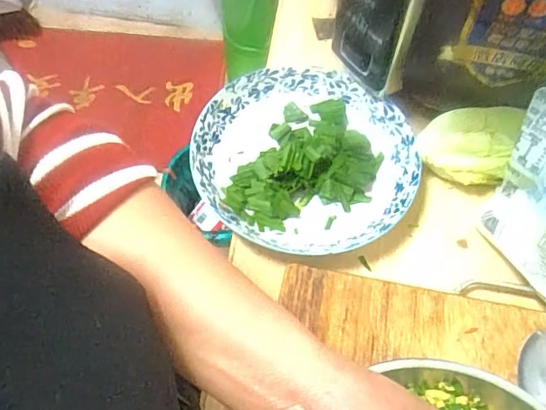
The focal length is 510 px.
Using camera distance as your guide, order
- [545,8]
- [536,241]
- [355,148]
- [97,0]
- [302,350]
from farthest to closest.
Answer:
[97,0] > [355,148] > [536,241] > [545,8] > [302,350]

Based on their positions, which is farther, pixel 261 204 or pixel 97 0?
pixel 97 0

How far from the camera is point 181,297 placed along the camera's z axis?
0.25 m

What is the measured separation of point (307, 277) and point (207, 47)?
4.684 feet

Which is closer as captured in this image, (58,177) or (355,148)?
(58,177)

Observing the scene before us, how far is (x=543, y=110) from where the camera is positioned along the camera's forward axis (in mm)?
399

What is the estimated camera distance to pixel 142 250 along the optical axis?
260 millimetres

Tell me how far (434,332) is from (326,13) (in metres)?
0.38

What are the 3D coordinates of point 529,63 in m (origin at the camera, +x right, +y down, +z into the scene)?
(0.204, -0.113, 0.409)

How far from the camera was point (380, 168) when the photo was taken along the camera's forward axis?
48.5cm

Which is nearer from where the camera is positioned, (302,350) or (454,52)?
(302,350)

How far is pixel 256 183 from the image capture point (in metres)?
0.46

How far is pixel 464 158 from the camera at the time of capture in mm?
462

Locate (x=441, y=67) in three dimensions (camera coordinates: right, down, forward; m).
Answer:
(0.150, -0.122, 0.458)

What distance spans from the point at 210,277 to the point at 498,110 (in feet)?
1.09

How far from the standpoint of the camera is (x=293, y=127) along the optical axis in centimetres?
50.5

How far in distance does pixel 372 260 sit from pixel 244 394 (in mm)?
236

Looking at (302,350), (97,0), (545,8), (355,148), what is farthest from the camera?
(97,0)

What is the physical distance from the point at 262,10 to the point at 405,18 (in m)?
1.03

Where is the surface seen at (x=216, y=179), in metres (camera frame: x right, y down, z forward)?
(-0.051, -0.023, 0.465)

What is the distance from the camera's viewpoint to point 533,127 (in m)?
0.40

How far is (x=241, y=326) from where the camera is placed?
24.8 cm

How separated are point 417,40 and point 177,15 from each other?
1539mm
